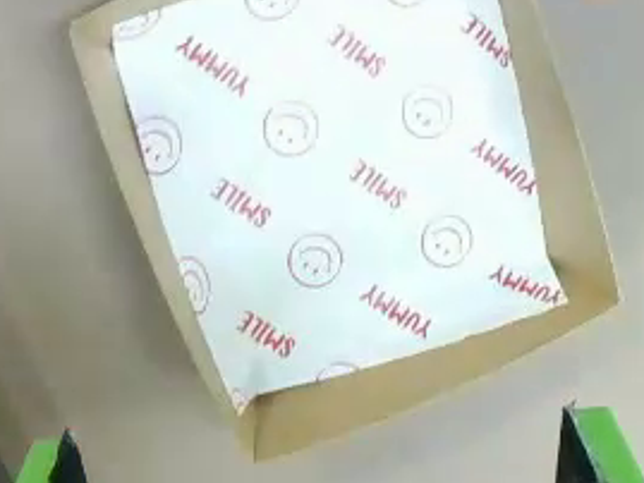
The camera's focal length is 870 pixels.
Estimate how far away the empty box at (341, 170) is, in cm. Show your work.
Physical span ~ 13.5 cm
Edges: (145, 243), (558, 90)
Apparent span = sqrt((558 - 145)**2 + (243 - 90)**2) = 440 px
Depth = focal length * physical span / apparent span = 870 * 13.5 / 440 = 26.7 cm
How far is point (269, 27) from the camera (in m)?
0.265
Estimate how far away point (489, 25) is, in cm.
27.8
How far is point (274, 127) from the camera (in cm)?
27.0
